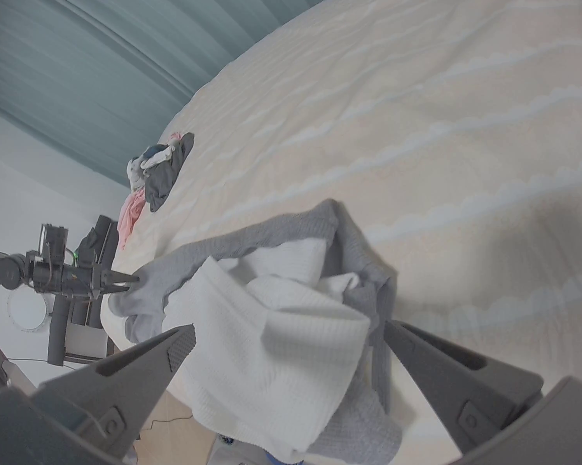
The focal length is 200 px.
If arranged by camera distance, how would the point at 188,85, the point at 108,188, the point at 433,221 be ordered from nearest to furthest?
the point at 433,221 < the point at 188,85 < the point at 108,188

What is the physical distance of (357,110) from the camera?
8.49 inches

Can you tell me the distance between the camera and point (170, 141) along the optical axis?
0.67 metres

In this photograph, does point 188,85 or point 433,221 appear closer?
point 433,221

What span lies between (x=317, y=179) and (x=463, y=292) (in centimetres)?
17.6

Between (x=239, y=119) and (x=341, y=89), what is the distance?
0.28 metres

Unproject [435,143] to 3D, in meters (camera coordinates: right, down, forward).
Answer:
(0.131, -0.080, 0.148)

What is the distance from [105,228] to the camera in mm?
1764

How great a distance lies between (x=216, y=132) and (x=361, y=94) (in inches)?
16.27

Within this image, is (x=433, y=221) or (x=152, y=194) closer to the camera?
(x=433, y=221)

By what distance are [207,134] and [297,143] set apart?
42.2 centimetres

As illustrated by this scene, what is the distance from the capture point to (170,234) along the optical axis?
0.42 m

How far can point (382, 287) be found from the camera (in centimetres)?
14.4

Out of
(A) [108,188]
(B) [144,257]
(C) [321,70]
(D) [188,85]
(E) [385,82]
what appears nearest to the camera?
(E) [385,82]

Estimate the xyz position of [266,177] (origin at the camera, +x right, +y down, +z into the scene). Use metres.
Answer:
(-0.034, -0.076, 0.271)

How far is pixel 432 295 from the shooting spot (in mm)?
122

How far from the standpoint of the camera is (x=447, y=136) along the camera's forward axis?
14.2cm

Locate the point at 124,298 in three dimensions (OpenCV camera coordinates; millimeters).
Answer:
(-353, 142, 338)

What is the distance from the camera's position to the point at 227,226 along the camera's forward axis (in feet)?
0.94

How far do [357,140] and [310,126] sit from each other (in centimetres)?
8.2

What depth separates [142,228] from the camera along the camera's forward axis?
611 millimetres

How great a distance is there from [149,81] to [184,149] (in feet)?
4.05

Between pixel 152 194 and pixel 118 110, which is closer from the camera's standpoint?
pixel 152 194
